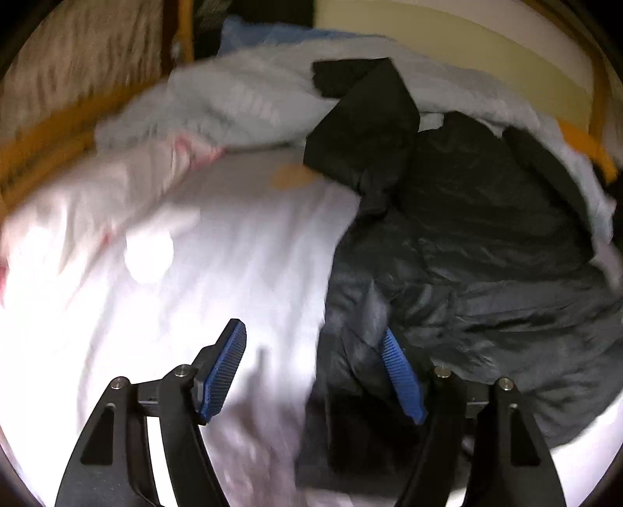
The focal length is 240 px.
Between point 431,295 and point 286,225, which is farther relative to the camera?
point 286,225

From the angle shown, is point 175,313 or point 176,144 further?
point 176,144

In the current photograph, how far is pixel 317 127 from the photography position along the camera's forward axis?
0.380m

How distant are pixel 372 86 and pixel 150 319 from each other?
0.446 meters

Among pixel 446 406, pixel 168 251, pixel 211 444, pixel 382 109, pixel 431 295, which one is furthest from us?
pixel 382 109

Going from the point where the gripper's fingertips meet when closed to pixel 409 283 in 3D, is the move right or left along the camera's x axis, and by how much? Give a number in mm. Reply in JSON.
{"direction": "right", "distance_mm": 75}

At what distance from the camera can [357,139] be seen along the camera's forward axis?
350mm

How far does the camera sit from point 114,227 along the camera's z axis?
25.7 cm

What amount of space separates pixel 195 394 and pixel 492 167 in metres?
0.477

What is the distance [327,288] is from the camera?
7.34 inches

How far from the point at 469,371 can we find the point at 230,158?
20.15 inches

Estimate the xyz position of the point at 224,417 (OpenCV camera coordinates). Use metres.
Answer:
(-0.052, 0.095, 0.116)

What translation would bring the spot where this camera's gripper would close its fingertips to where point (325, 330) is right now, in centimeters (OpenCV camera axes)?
(1.1, 1.3, 2.7)

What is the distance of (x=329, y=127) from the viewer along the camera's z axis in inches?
14.53

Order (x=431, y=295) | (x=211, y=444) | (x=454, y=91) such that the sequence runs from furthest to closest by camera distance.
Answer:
(x=454, y=91) > (x=431, y=295) > (x=211, y=444)

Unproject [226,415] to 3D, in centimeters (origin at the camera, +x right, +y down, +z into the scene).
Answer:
(-5.1, 9.4, 11.7)

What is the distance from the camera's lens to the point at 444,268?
187 millimetres

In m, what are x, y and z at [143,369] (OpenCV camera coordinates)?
(-0.124, 0.081, 0.132)

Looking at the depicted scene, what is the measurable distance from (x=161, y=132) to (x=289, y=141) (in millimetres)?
299

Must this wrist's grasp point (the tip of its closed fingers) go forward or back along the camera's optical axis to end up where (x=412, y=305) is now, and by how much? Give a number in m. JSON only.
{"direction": "forward", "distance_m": 0.026}

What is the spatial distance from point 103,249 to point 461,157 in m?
0.566

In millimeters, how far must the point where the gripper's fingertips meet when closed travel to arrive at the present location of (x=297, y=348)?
35

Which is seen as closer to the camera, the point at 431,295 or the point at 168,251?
the point at 431,295

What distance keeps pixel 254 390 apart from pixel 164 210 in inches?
11.43

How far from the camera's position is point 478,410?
5.5cm

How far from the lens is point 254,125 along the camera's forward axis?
1.400 ft

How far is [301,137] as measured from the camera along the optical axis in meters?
0.447
